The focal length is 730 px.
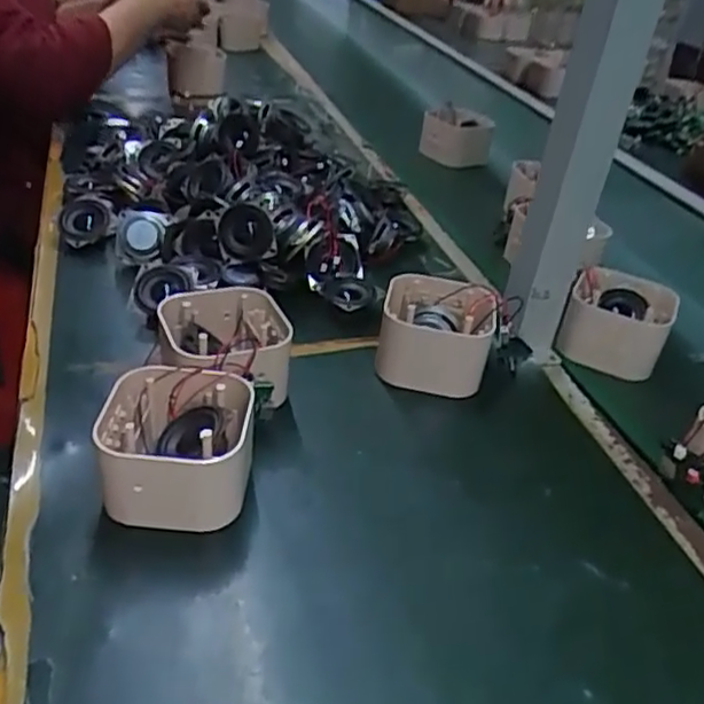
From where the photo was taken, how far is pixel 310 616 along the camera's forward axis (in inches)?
16.15

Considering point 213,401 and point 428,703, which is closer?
point 428,703

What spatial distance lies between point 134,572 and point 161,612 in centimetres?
3.3

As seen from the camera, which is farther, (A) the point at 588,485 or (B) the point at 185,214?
(B) the point at 185,214

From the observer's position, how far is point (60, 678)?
36.3cm

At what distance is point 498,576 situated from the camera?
1.440 ft

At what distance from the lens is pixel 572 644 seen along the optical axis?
40.5 cm

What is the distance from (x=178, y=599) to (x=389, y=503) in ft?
0.478

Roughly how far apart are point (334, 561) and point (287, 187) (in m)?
0.457

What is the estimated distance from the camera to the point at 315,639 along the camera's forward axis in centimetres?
39.7

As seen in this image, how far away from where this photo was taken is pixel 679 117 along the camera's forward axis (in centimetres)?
132.4

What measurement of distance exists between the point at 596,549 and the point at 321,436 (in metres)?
0.203

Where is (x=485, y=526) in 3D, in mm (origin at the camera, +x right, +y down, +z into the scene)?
(85, 112, 470)

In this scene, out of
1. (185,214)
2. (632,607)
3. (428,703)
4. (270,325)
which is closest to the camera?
(428,703)

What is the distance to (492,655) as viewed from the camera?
15.57 inches

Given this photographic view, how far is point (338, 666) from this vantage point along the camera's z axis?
15.15 inches

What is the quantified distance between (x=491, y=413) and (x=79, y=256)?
0.427 m

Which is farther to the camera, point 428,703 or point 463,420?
point 463,420

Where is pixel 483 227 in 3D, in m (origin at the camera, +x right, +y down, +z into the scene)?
(0.183, -0.173, 1.024)

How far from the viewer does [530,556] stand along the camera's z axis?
45.5cm

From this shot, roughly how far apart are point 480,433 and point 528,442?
0.035m

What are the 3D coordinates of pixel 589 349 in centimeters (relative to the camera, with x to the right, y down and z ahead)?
(20.8, -0.3, 64.2)

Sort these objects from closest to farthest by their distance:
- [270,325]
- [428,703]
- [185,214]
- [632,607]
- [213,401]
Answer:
[428,703]
[632,607]
[213,401]
[270,325]
[185,214]
